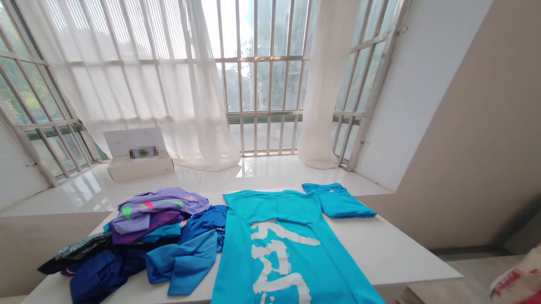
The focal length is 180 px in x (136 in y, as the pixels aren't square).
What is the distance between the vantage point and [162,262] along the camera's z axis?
1.078ft

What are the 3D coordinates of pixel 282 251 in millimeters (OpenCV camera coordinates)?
(28, 332, 435)

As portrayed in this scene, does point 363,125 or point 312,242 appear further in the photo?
point 363,125

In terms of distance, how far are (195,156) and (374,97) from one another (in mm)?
1098

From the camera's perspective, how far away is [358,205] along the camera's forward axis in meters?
0.629

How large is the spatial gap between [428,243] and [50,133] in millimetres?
2106

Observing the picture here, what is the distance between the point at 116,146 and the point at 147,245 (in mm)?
993

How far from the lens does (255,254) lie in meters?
0.414

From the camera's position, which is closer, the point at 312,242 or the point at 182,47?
the point at 312,242

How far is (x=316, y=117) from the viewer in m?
1.224

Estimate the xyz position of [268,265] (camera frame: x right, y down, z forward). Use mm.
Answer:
(-6, 349, 390)

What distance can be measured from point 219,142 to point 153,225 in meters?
0.889

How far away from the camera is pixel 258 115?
1.269 metres

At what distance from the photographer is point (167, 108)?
1.091 meters

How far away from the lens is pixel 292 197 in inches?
26.75

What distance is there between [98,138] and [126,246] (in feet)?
4.068

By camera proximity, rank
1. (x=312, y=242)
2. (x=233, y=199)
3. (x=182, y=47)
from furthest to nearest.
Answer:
(x=182, y=47)
(x=233, y=199)
(x=312, y=242)

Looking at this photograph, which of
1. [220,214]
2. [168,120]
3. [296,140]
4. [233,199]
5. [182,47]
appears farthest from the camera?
[296,140]

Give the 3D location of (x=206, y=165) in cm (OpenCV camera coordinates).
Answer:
(-44.8, 12.3, 115.1)

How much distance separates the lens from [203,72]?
1036 mm

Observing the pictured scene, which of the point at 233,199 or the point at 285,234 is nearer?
the point at 285,234

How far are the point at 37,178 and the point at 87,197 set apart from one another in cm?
45.6

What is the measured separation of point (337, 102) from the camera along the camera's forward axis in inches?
46.99
